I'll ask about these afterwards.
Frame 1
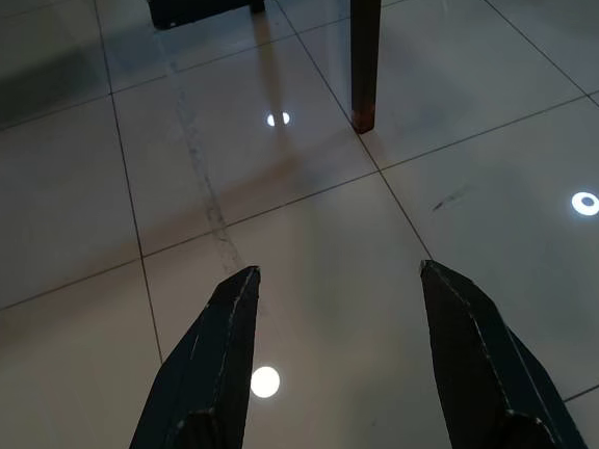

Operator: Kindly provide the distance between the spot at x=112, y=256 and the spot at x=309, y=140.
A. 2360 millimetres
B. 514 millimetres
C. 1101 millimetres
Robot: B.
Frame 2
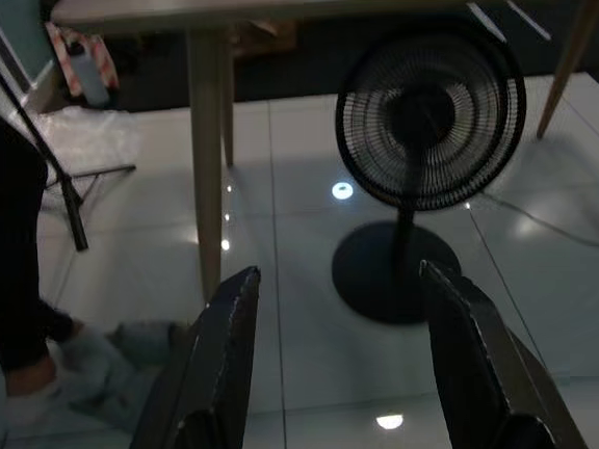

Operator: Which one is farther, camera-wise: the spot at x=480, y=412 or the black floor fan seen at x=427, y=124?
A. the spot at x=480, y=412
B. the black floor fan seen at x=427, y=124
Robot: B.
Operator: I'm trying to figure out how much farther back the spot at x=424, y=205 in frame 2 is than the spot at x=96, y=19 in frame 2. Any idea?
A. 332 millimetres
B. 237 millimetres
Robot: A.
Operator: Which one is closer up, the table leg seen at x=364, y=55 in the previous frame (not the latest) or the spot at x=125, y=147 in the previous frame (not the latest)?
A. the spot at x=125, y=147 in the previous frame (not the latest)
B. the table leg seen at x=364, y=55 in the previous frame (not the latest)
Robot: B.
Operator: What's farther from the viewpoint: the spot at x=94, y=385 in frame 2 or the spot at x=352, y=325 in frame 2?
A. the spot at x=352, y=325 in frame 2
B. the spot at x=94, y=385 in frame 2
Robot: A.
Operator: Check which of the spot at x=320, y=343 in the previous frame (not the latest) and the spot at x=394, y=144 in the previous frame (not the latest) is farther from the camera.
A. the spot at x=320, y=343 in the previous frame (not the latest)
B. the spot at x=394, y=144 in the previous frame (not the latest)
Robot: B.
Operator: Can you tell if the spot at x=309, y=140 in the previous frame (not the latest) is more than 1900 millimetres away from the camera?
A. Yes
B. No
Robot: B.
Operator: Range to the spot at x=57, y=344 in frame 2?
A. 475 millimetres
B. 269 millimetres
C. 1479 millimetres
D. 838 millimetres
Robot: D.
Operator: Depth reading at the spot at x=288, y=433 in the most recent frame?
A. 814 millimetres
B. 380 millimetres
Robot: A.
